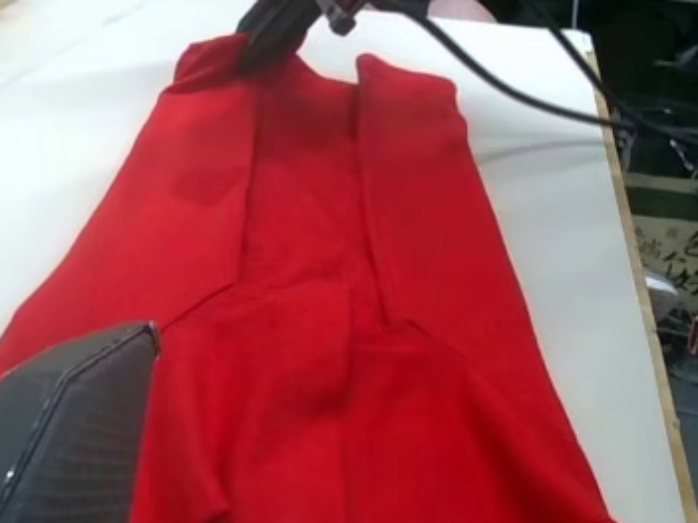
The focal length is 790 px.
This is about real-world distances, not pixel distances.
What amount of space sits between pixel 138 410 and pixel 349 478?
140mm

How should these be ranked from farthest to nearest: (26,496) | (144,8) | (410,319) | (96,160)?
(144,8) > (96,160) > (410,319) > (26,496)

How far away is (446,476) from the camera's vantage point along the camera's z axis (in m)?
0.230

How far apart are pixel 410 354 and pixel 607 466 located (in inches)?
2.90

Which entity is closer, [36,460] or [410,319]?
[36,460]

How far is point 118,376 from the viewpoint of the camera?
8.7 centimetres

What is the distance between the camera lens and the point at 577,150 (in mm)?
473

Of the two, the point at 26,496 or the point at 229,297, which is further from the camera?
the point at 229,297

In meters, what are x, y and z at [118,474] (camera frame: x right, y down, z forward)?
(-0.025, 0.023, 0.084)

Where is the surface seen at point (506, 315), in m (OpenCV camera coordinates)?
(0.061, 0.021, 0.305)

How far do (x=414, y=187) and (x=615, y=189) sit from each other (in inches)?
4.71

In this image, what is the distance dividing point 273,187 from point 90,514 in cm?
31.7

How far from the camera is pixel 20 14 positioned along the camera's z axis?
679mm

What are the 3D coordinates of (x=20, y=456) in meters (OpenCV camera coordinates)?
(-0.027, 0.016, 0.065)

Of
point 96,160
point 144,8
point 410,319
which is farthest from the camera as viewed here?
point 144,8

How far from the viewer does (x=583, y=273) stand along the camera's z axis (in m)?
0.351

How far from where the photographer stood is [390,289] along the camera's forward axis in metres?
0.312

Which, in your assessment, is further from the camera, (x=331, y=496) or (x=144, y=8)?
(x=144, y=8)

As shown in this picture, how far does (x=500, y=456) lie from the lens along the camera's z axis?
234 millimetres

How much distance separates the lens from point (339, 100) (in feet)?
1.579

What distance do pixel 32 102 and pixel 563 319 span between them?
0.357 metres

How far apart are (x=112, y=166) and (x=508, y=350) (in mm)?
240

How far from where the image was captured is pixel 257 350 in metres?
0.266
